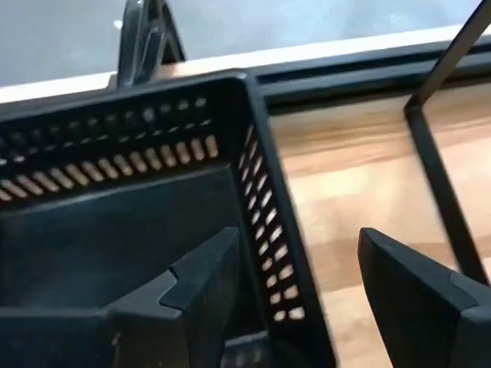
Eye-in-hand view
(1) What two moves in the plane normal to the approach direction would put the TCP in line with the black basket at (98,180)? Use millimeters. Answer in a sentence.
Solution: Jog 97 millimetres left and 3 millimetres up.
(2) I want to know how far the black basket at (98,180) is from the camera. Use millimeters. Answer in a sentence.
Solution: It's roughly 162 millimetres from the lens.
